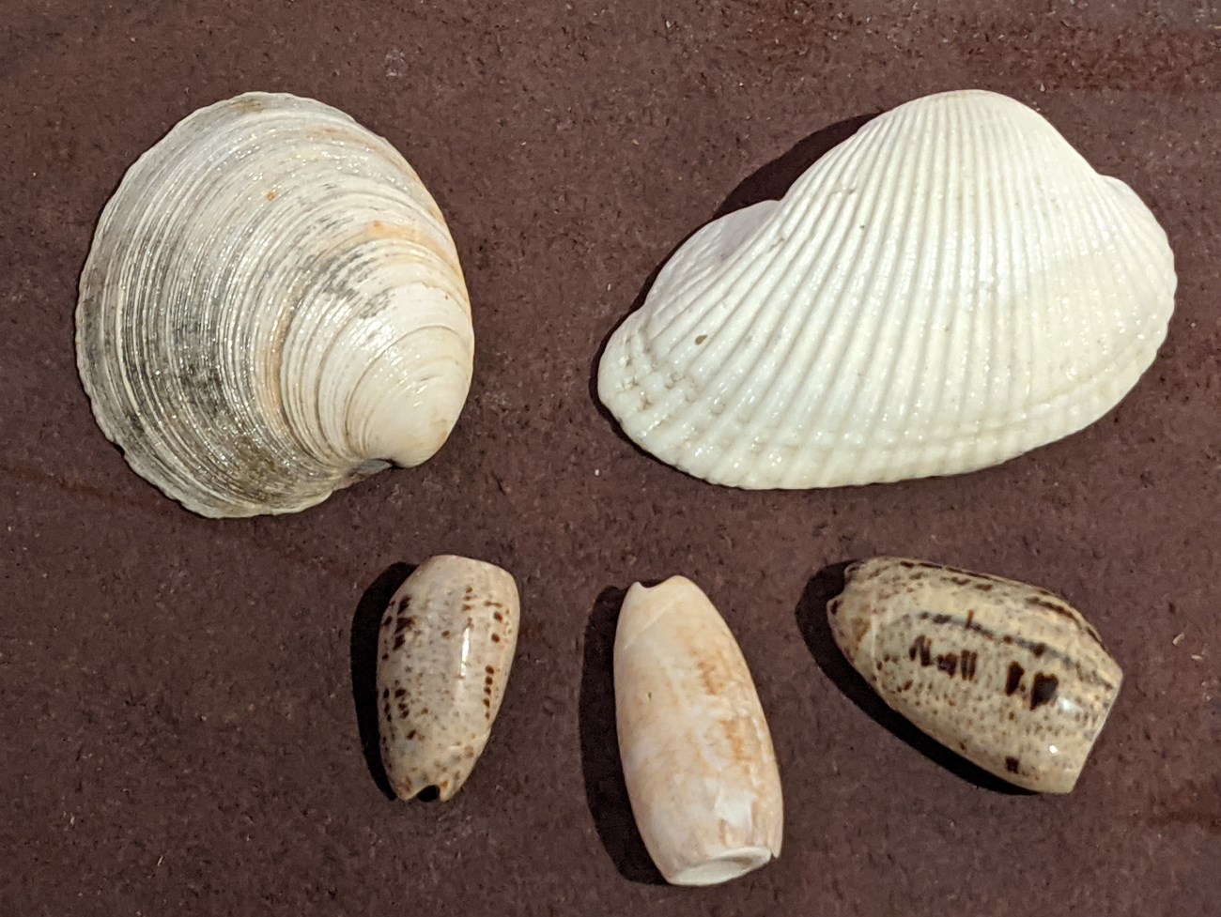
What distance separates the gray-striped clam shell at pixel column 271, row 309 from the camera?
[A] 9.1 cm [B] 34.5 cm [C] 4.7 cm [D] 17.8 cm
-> D
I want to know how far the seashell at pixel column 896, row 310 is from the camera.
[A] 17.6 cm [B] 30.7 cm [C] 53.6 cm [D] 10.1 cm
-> A
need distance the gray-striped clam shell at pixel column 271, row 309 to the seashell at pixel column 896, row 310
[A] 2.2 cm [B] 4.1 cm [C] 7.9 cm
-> C
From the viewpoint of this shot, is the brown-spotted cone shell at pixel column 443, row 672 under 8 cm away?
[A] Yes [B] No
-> B
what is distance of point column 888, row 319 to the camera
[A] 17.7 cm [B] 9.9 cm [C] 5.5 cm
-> A
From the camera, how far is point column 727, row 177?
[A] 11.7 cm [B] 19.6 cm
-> B
